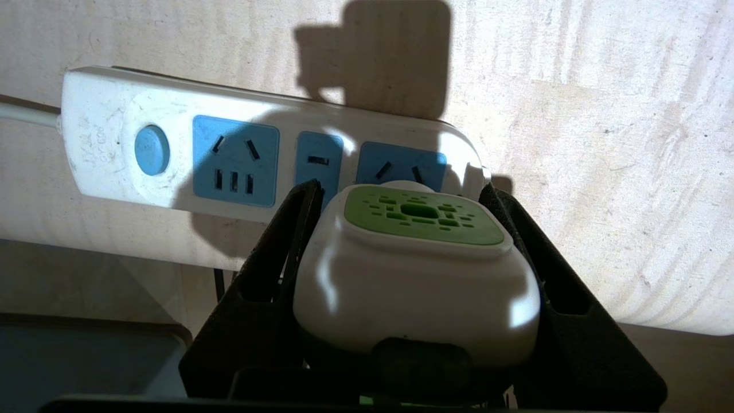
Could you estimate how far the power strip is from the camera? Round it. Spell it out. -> Fourteen centimetres.
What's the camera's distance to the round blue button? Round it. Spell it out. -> Fourteen centimetres.
